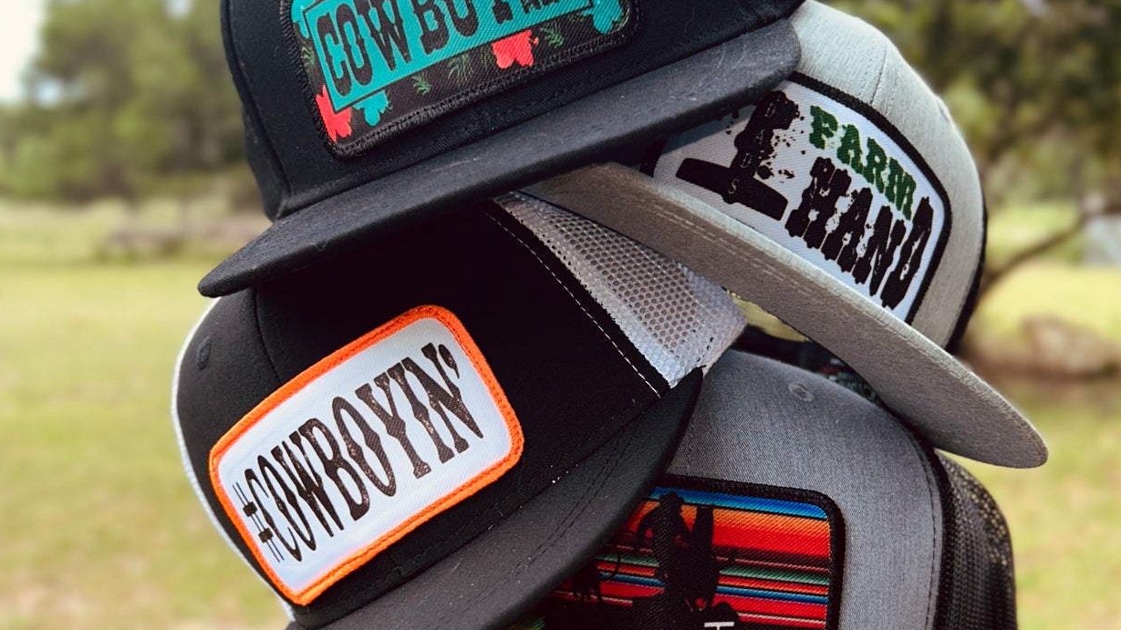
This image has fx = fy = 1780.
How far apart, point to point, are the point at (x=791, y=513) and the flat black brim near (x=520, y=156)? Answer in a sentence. The Euclidean distance from the point at (x=791, y=513) to the flat black brim near (x=520, y=156) measures 136 millimeters.
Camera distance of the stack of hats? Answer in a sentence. The stack of hats appears at a camera distance of 519 millimeters.
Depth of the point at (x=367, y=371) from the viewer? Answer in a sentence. The z-distance from the camera to the point at (x=367, y=371) is 533 millimeters.
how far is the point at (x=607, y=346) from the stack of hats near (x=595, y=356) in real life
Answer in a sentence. The segment joining the stack of hats near (x=595, y=356) and the point at (x=607, y=346) has a length of 4 millimeters.
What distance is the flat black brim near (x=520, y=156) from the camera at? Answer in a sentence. The picture puts the flat black brim near (x=520, y=156) at a depth of 482 millimeters.
